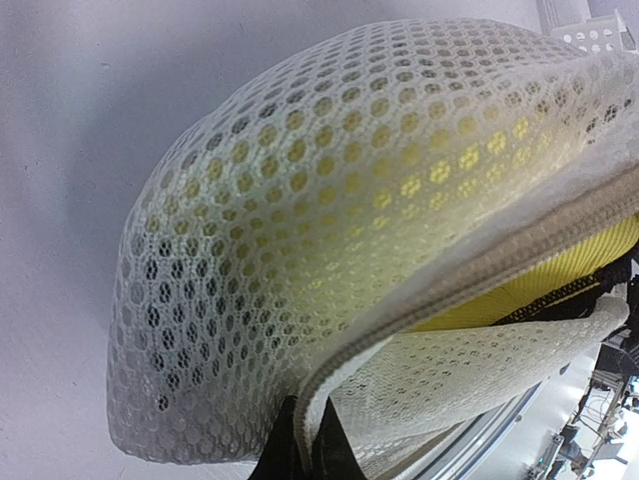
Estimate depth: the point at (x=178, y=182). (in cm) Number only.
5.7
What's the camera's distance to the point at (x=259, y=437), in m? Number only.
0.079
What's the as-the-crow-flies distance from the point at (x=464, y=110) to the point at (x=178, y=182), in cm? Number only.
5.2
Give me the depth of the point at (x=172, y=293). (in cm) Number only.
6.1
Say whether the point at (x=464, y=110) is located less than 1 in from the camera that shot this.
No
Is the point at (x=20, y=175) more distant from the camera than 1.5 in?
Yes
